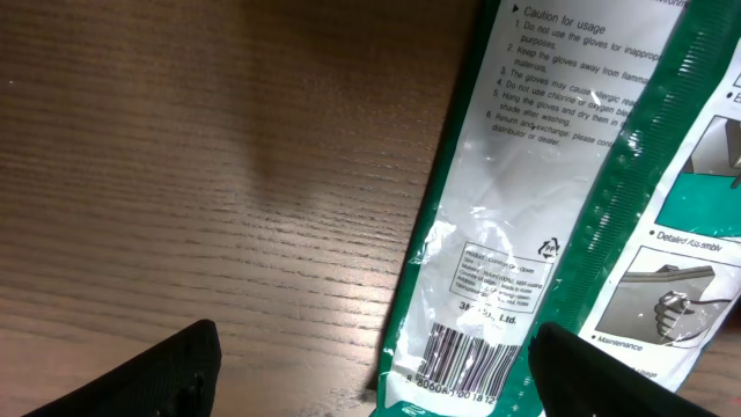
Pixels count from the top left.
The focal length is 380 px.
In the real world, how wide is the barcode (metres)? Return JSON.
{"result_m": 0.034}
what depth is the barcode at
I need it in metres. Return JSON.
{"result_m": 0.152}
